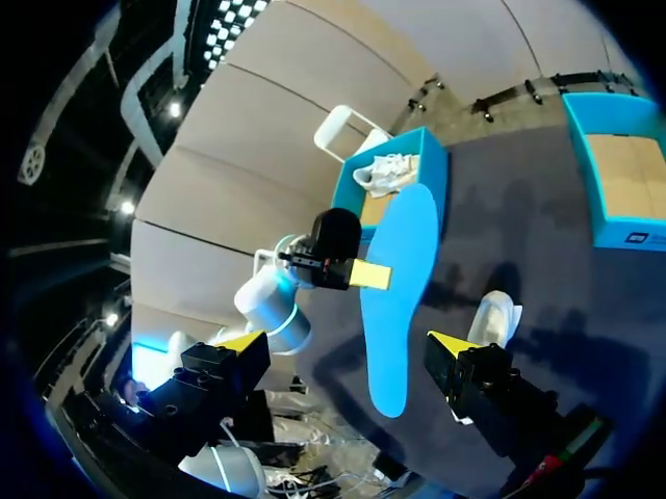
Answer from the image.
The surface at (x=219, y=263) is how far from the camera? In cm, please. About 141.8 cm.
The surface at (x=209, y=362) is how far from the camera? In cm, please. About 6.5 cm.
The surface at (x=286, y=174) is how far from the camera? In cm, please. About 177.5 cm.
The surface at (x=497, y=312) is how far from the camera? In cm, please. About 33.8 cm.
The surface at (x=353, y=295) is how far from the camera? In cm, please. About 76.7 cm.
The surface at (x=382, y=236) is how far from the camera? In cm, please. About 23.6 cm.
